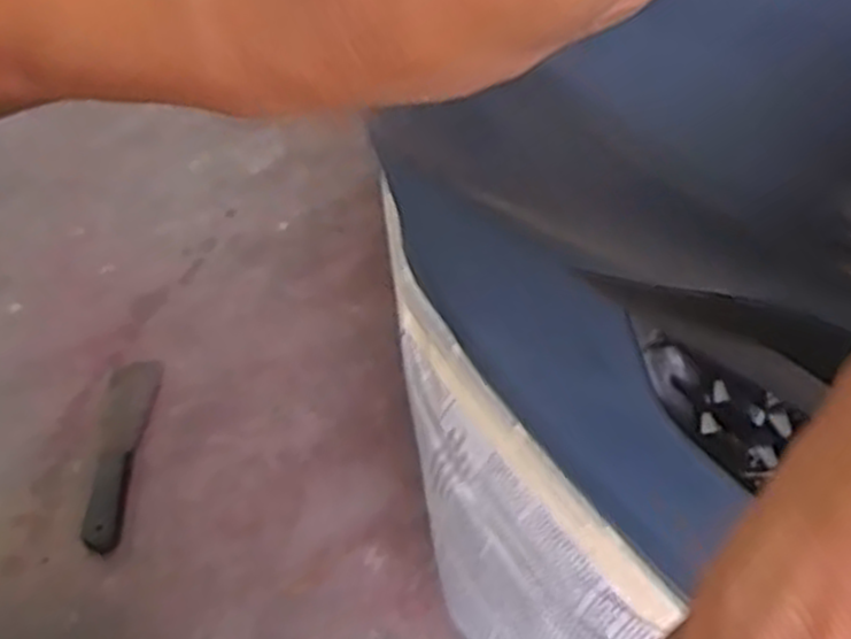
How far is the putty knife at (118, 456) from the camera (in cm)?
88.3
